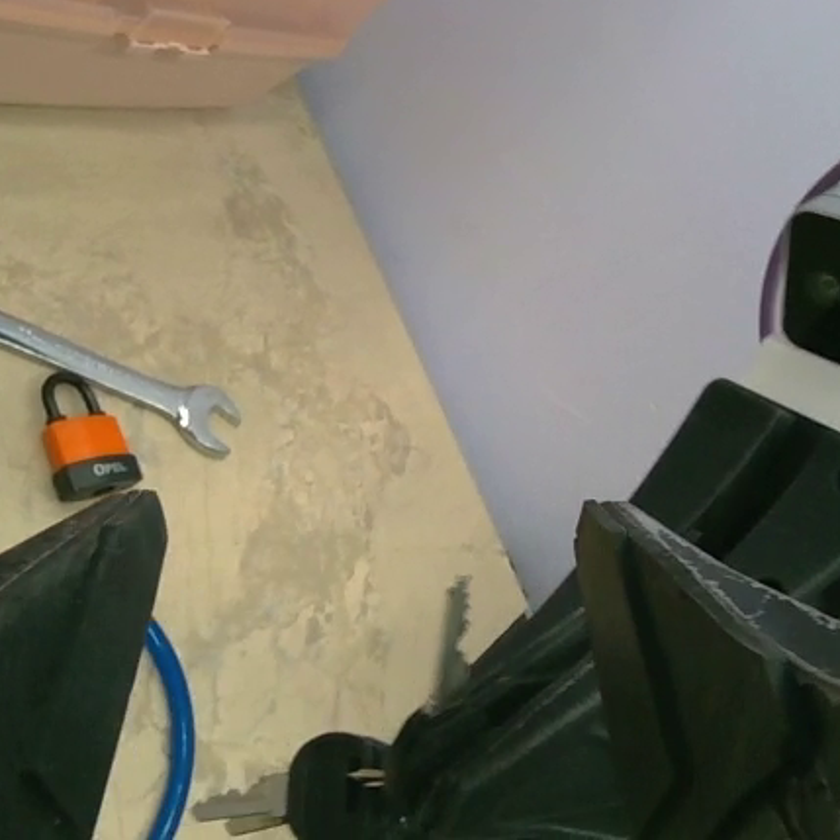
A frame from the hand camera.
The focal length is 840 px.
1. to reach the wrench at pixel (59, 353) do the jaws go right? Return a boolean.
False
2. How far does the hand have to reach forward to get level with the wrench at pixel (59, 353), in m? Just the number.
0.250
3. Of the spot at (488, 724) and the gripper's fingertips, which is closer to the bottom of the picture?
The spot at (488, 724)
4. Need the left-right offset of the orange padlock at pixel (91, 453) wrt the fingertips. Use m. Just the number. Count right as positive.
-0.163
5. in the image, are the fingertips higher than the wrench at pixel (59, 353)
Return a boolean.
False
